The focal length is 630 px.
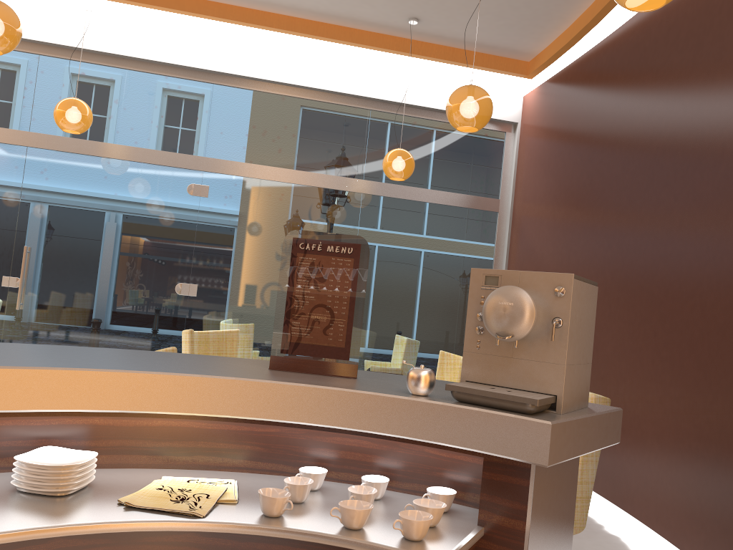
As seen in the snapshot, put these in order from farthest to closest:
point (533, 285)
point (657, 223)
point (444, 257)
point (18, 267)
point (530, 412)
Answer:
point (444, 257), point (18, 267), point (657, 223), point (533, 285), point (530, 412)

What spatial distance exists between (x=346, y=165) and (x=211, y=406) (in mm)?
5324

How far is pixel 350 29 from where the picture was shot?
6187mm

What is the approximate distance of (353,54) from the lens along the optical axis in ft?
21.4

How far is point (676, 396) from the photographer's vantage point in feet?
12.7

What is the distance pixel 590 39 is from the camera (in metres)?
5.63

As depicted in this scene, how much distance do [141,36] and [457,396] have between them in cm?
588

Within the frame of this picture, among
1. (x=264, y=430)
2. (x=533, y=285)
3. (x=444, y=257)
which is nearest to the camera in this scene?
(x=533, y=285)

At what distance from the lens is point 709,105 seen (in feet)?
12.6

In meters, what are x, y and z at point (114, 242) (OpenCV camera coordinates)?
(-2.46, -0.32, 6.19)

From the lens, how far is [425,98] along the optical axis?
22.3 ft

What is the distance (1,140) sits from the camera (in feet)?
19.7

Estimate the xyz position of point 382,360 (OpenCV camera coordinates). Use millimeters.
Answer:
(170, 902, 6695)

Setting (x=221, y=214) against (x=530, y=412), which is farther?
(x=221, y=214)

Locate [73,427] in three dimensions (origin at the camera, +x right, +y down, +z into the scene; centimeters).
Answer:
(-75, 39, 162)

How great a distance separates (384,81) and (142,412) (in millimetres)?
5743

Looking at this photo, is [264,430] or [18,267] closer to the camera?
[264,430]

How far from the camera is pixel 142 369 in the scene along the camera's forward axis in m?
1.56

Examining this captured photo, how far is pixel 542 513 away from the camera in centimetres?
153

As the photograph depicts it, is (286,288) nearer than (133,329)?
Yes

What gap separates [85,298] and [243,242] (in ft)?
5.22

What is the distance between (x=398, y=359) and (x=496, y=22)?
343 centimetres

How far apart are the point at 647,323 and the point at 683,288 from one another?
46 cm
